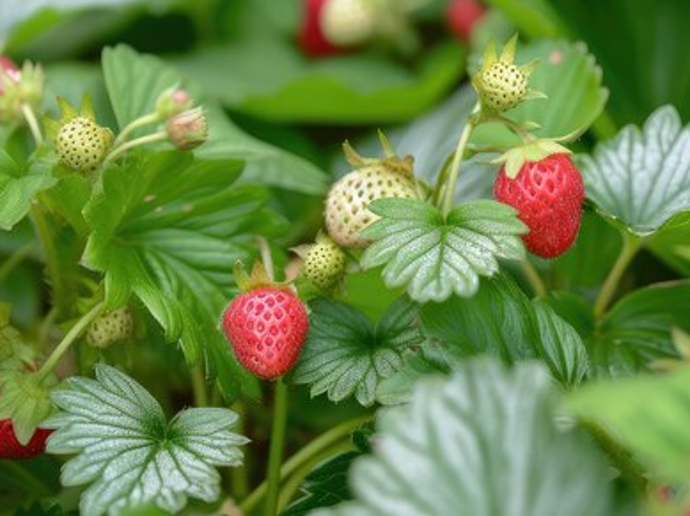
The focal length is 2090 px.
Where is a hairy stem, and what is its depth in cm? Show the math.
Pixel: (616, 273)
Endpoints: (596, 316), (634, 236)
Apparent span = √((634 − 596)² + (316 − 236)²) = 89 px
Physical span ≈ 1.7 cm
Depth = focal length × physical span ÷ apparent span = 2090 × 1.7 ÷ 89 = 39.9 cm
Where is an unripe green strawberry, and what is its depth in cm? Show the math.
Pixel: (366, 194)
Endpoints: (329, 234), (410, 156)
Apparent span = √((410 − 329)² + (234 − 156)²) = 112 px
Physical span ≈ 2.0 cm
Depth = focal length × physical span ÷ apparent span = 2090 × 2.0 ÷ 112 = 37.3 cm
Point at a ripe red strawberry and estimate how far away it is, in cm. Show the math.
Pixel: (545, 203)
Endpoints: (534, 160), (557, 256)
Apparent span = √((557 − 534)² + (256 − 160)²) = 99 px
Physical span ≈ 1.7 cm
Depth = focal length × physical span ÷ apparent span = 2090 × 1.7 ÷ 99 = 35.9 cm
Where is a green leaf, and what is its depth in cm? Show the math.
Pixel: (178, 249)
Endpoints: (146, 153), (229, 398)
Apparent span = √((229 − 146)² + (398 − 153)²) = 259 px
Physical span ≈ 4.8 cm
Depth = focal length × physical span ÷ apparent span = 2090 × 4.8 ÷ 259 = 38.7 cm
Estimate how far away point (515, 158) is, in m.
0.37
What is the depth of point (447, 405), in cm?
31.2
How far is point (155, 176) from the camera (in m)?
0.38
